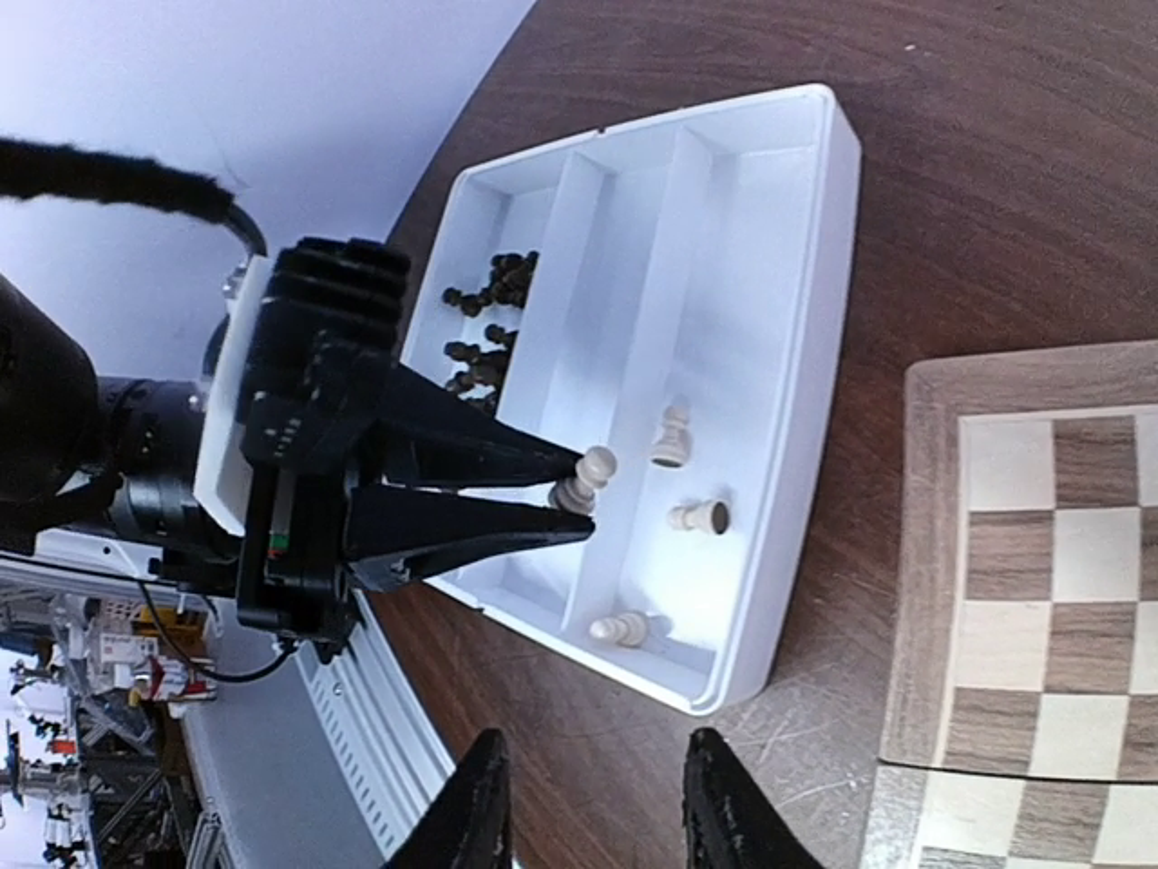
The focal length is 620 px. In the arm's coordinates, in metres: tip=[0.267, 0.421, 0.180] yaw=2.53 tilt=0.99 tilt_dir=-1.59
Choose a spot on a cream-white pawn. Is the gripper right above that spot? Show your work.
Cream-white pawn: pixel (710, 516)
Spot straight below the gripper: (872, 678)
Gap right in the image: about -0.061 m
Gap up in the image: about 0.073 m
Image right, in the arm's axes = (cos(yaw), sin(yaw)) = (cos(2.53), sin(2.53)) = (-0.819, 0.574)
Image up, in the arm's axes = (-sin(yaw), cos(yaw)) = (-0.574, -0.819)
Move = gap right * image right + gap up * image up = -0.061 * (-0.819, 0.574) + 0.073 * (-0.574, -0.819) = (0.008, -0.095) m
Target = tip + move = (0.267, 0.421) + (0.008, -0.095) = (0.275, 0.326) m
Length of the move = sqrt(0.008^2 + (-0.095)^2) = 0.095 m
Lined up (within 0.02 m)? 0.095 >= 0.02, so no
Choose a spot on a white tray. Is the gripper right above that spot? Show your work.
White tray: pixel (690, 230)
Spot straight below the gripper: (872, 678)
Gap right in the image: about -0.054 m
Gap up in the image: about 0.218 m
Image right, in the arm's axes = (cos(yaw), sin(yaw)) = (cos(2.53), sin(2.53)) = (-0.819, 0.574)
Image up, in the arm's axes = (-sin(yaw), cos(yaw)) = (-0.574, -0.819)
Move = gap right * image right + gap up * image up = -0.054 * (-0.819, 0.574) + 0.218 * (-0.574, -0.819) = (-0.081, -0.210) m
Target = tip + move = (0.267, 0.421) + (-0.081, -0.210) = (0.186, 0.211) m
Length of the move = sqrt((-0.081)^2 + (-0.210)^2) = 0.225 m
Lined up (within 0.02 m)? 0.225 >= 0.02, so no
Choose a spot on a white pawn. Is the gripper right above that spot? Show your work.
White pawn: pixel (625, 629)
Spot straight below the gripper: (872, 678)
Gap right in the image: about -0.106 m
Gap up in the image: about 0.027 m
Image right, in the arm's axes = (cos(yaw), sin(yaw)) = (cos(2.53), sin(2.53)) = (-0.819, 0.574)
Image up, in the arm's axes = (-sin(yaw), cos(yaw)) = (-0.574, -0.819)
Move = gap right * image right + gap up * image up = -0.106 * (-0.819, 0.574) + 0.027 * (-0.574, -0.819) = (0.071, -0.083) m
Target = tip + move = (0.267, 0.421) + (0.071, -0.083) = (0.338, 0.338) m
Length of the move = sqrt(0.071^2 + (-0.083)^2) = 0.109 m
Lined up (within 0.02 m)? 0.109 >= 0.02, so no
